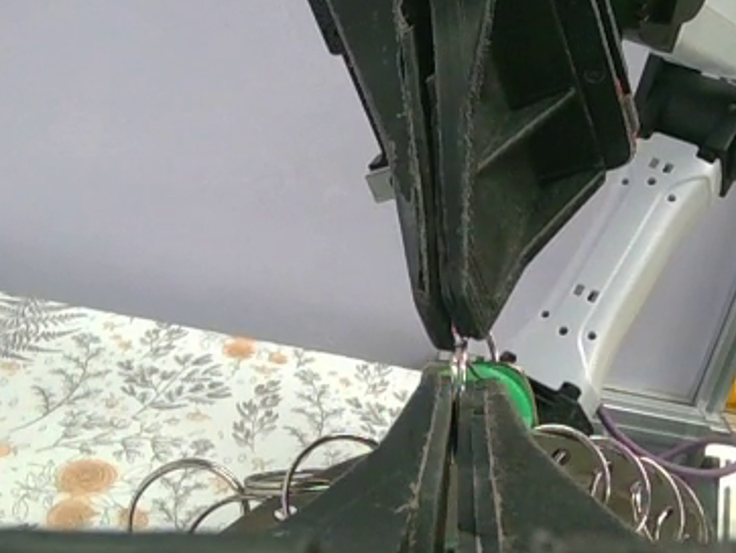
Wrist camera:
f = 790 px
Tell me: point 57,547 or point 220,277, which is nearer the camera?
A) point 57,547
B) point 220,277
A)

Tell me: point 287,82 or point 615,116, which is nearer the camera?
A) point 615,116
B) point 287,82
A)

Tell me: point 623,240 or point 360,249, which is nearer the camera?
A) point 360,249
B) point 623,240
B)

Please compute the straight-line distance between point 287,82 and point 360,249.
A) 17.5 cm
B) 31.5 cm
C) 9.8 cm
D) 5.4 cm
A)

